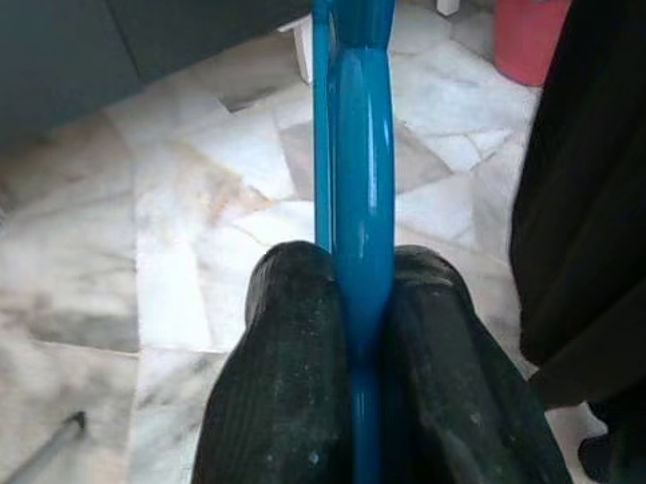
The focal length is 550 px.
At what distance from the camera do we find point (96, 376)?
0.822 m

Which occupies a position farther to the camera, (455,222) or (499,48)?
(499,48)

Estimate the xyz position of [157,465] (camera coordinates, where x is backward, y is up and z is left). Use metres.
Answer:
(-0.742, -0.308, 0.227)

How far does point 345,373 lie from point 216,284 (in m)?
0.844

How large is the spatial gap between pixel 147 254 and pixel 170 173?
0.185 metres

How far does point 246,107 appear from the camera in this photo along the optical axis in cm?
111.5

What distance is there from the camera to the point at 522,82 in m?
1.077

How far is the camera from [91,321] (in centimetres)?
87.4

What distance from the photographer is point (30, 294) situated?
3.000 feet

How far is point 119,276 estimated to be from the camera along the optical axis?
0.915m

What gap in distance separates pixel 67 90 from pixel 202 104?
0.347 metres

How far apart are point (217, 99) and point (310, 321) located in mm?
1136

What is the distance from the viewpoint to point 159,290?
35.13 inches

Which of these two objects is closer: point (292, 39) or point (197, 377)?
point (197, 377)

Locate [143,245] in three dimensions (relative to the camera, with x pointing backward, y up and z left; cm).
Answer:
(-94.5, -0.6, 31.4)

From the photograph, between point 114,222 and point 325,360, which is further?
point 114,222

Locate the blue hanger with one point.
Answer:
[355, 153]

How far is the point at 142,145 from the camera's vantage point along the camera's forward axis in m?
1.088
